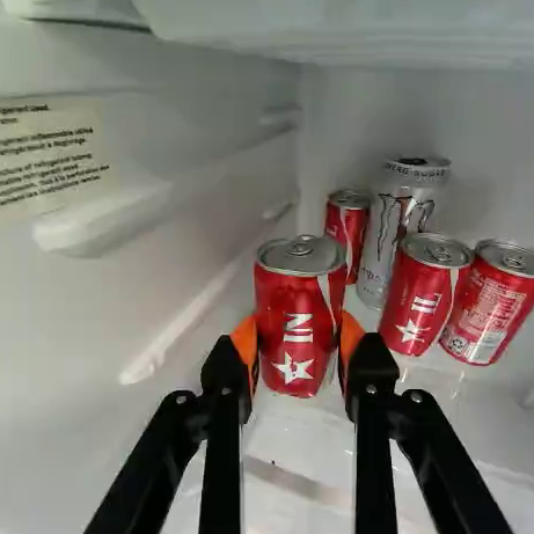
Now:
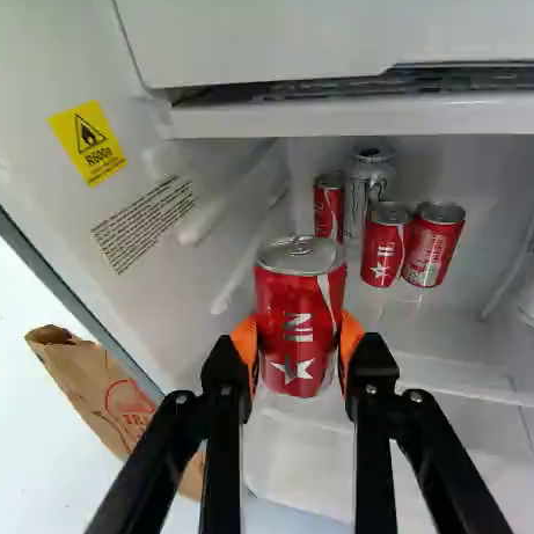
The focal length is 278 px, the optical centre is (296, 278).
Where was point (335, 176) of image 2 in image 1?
[358, 193]
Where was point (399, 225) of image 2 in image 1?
[448, 268]
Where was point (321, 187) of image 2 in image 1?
[337, 205]
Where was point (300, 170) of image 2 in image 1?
[313, 183]
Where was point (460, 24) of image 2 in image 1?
out of view
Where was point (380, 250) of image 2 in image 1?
[414, 303]
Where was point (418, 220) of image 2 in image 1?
[480, 265]
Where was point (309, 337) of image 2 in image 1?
moved
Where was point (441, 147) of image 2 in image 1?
[505, 173]
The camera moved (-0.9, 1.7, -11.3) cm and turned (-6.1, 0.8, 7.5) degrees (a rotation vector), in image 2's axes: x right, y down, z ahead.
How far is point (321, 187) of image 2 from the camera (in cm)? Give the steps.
Same point in image 1: (337, 205)
Lens distortion: small
Corrected for the turn = (337, 205) rotated by (6.1, -0.8, -7.5) degrees = (322, 168)
Parallax in y = 168 − 187 = -19 px
Pixels from centre = 168 − 278 = -110 px
Depth = (focal length × move down − pixels from centre × move ahead) ÷ parallax = (278 × 1.7 − (-110) × (-11.3)) ÷ (-19) = (472.6 − 1243) ÷ (-19) = -770.4 ÷ (-19) = 40.5 cm
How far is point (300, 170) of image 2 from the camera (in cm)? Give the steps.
Same point in image 1: (313, 183)
Lens distortion: small
Corrected for the turn = (313, 183) rotated by (6.1, -0.8, -7.5) degrees = (295, 147)
Parallax in y = 147 − 170 = -23 px
Pixels from centre = 147 − 278 = -131 px
Depth = (focal length × move down − pixels from centre × move ahead) ÷ parallax = (278 × 1.7 − (-131) × (-11.3)) ÷ (-23) = (472.6 − 1480.3) ÷ (-23) = -1007.7 ÷ (-23) = 43.8 cm
